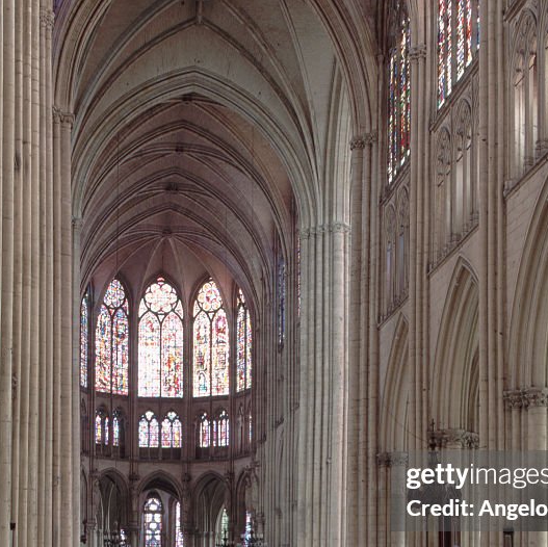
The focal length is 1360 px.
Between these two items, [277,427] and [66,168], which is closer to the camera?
[66,168]

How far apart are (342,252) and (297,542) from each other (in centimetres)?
1376

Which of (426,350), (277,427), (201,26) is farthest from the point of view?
(277,427)

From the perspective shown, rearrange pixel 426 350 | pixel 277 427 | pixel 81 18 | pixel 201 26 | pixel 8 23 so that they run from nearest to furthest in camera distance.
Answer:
pixel 8 23, pixel 426 350, pixel 81 18, pixel 201 26, pixel 277 427

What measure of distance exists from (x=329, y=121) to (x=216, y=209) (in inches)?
818

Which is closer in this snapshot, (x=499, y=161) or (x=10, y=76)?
(x=10, y=76)

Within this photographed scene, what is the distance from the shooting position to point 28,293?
101 ft

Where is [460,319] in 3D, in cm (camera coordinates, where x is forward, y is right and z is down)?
(3709, 509, 127)

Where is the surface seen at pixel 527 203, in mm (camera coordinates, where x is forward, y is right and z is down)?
(29725, 5546, -1532)

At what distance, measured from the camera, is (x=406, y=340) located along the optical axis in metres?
44.3

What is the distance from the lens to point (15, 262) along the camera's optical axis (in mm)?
28040

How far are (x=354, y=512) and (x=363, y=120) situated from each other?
13.7 metres

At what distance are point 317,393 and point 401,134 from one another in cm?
1722

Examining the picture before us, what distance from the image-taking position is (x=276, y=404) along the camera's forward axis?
241ft

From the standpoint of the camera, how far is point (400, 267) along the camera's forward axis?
44.7 metres

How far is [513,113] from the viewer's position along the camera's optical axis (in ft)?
103

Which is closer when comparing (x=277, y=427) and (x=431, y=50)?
(x=431, y=50)

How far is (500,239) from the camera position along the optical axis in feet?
103

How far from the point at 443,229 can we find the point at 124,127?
1090 inches

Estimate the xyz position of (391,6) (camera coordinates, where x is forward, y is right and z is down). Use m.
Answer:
(46.38, 3.99, -9.04)

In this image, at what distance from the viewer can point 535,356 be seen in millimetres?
30232

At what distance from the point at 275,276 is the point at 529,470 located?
1680 inches

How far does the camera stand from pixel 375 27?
47.4m
